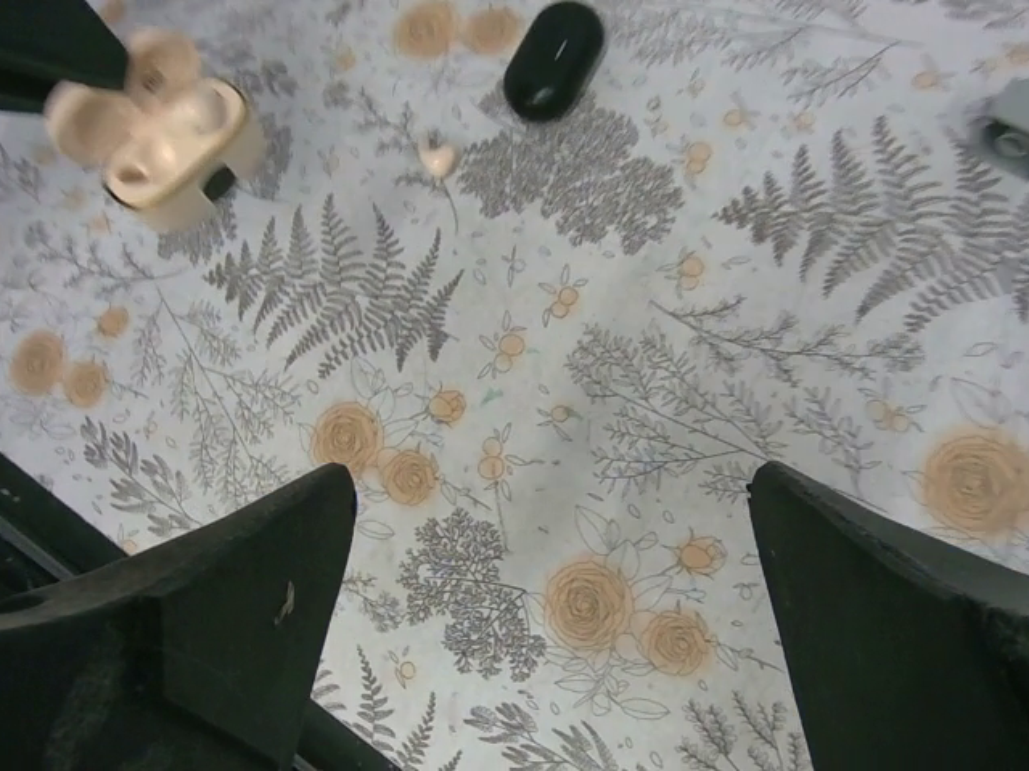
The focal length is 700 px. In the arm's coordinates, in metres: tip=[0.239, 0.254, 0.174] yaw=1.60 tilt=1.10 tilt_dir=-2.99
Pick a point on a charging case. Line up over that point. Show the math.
Charging case: at (171, 135)
Spot straight below the gripper: (649, 512)
Offset right in the image ≈ -0.130 m
Offset up in the image ≈ 0.116 m
Image right, in the arm's axes = (cos(yaw), sin(yaw)) = (cos(1.60), sin(1.60)) = (-0.029, 1.000)
Image up, in the arm's axes = (-sin(yaw), cos(yaw)) = (-1.000, -0.029)
Move = offset right × image right + offset up × image up = -0.130 × (-0.029, 1.000) + 0.116 × (-1.000, -0.029) = (-0.112, -0.133) m
Target = tip + move = (0.239, 0.254) + (-0.112, -0.133) = (0.127, 0.121) m
Distance to move = √((-0.112)² + (-0.133)²) = 0.174 m
Already lined up (within 0.02 m)? 0.174 ≥ 0.02, so no
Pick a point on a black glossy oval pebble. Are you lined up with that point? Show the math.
Black glossy oval pebble: at (560, 48)
Spot straight below the gripper: (649, 512)
Offset right in the image ≈ -0.032 m
Offset up in the image ≈ 0.228 m
Image right, in the arm's axes = (cos(yaw), sin(yaw)) = (cos(1.60), sin(1.60)) = (-0.029, 1.000)
Image up, in the arm's axes = (-sin(yaw), cos(yaw)) = (-1.000, -0.029)
Move = offset right × image right + offset up × image up = -0.032 × (-0.029, 1.000) + 0.228 × (-1.000, -0.029) = (-0.227, -0.039) m
Target = tip + move = (0.239, 0.254) + (-0.227, -0.039) = (0.012, 0.215) m
Distance to move = √((-0.227)² + (-0.039)²) = 0.230 m
Lined up (within 0.02 m)? 0.230 ≥ 0.02, so no
